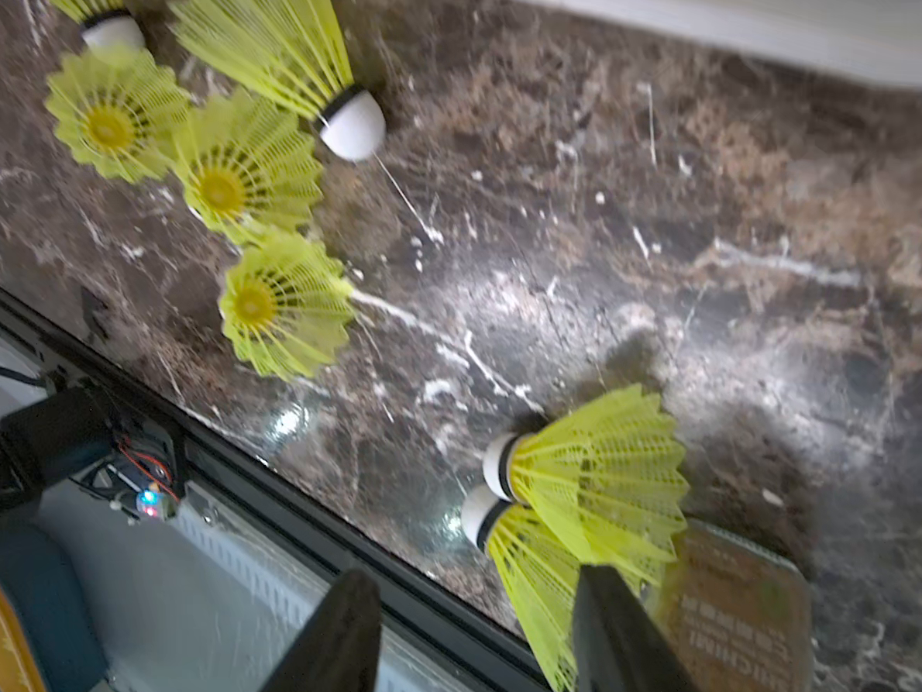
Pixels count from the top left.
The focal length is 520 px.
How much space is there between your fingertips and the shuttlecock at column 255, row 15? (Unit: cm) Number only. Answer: 18.8
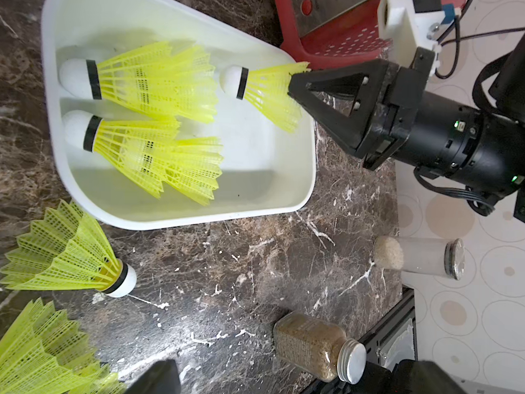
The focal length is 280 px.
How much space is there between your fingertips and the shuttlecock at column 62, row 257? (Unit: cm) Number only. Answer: 16.5
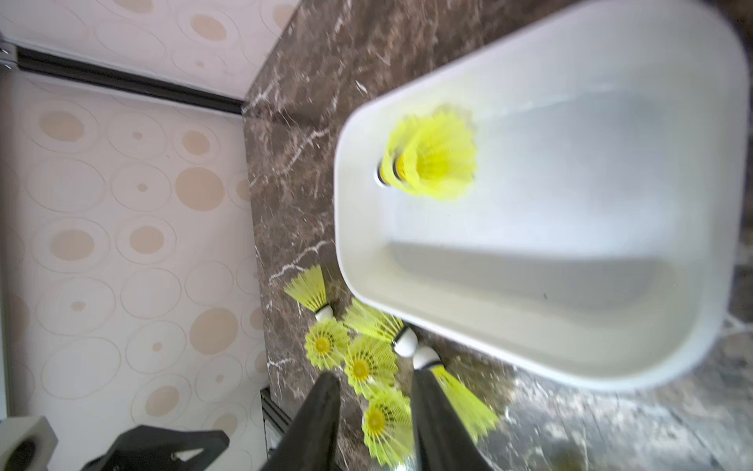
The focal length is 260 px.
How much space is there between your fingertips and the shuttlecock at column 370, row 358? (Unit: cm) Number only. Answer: 26.3
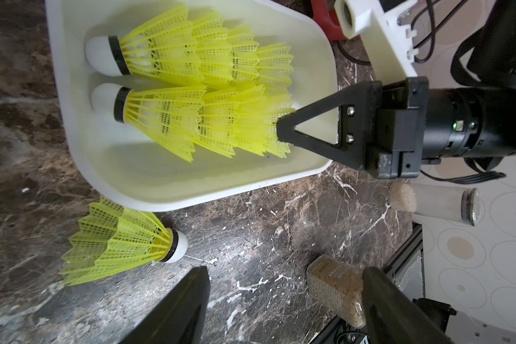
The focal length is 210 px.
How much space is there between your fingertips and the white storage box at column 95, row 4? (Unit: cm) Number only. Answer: 20.6
